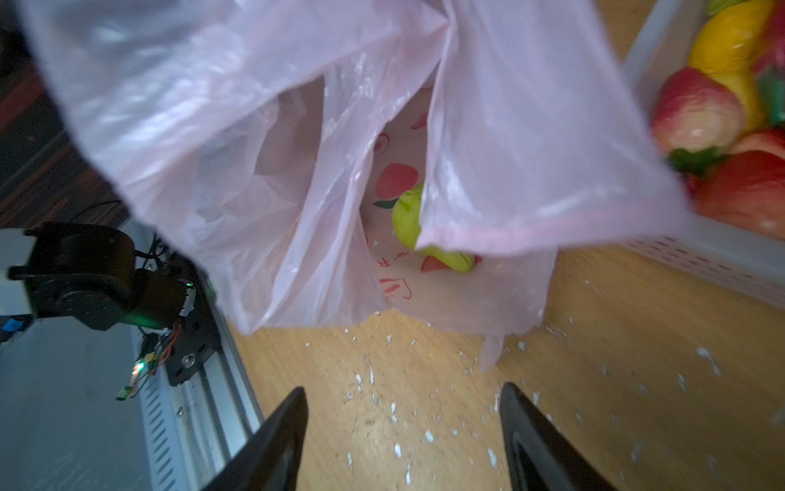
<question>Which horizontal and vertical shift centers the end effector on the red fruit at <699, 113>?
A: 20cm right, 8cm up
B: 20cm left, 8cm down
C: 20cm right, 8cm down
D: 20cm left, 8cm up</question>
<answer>A</answer>
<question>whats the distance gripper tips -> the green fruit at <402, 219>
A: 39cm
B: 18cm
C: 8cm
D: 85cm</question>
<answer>B</answer>
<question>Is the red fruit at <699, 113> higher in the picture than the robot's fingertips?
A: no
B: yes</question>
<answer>B</answer>
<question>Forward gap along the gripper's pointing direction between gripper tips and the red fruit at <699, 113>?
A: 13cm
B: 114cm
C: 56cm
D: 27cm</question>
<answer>A</answer>
